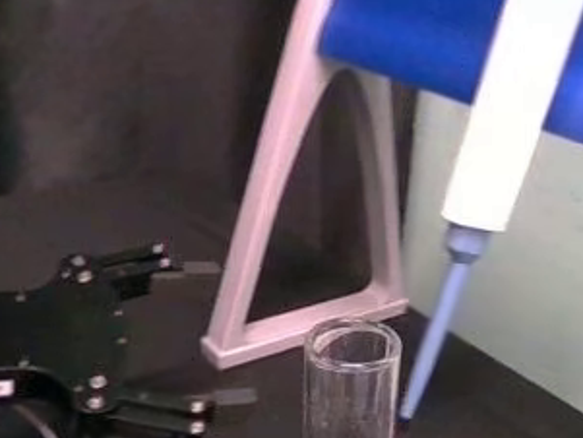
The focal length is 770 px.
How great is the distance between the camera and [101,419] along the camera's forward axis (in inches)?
12.18

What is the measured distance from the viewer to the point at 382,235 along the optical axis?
1.821ft

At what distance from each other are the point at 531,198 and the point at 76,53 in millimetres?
500

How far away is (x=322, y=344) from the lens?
14.3 cm

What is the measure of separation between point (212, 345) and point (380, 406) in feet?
1.227

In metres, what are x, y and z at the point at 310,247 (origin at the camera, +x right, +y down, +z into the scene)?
(0.017, 0.025, 0.678)

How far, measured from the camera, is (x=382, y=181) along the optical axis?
0.526 m

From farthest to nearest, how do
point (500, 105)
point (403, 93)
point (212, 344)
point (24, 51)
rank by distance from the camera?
1. point (403, 93)
2. point (24, 51)
3. point (212, 344)
4. point (500, 105)

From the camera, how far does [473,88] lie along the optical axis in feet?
1.193

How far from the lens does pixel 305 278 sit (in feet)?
2.069

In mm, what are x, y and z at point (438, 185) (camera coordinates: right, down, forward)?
(178, -41, 928)

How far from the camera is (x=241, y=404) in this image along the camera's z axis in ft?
1.071

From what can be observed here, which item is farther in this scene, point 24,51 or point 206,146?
point 206,146

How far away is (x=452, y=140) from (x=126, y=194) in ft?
1.262

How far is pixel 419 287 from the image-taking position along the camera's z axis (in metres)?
0.994

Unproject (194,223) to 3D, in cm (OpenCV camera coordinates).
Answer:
(-8.9, 0.5, 70.0)

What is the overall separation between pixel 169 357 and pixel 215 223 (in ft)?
0.711

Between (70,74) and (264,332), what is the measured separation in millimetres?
357

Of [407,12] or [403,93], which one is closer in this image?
[407,12]

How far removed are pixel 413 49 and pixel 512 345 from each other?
0.608 m

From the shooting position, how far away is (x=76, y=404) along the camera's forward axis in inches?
12.01

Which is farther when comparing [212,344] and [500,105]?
[212,344]

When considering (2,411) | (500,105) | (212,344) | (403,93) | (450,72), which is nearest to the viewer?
(500,105)
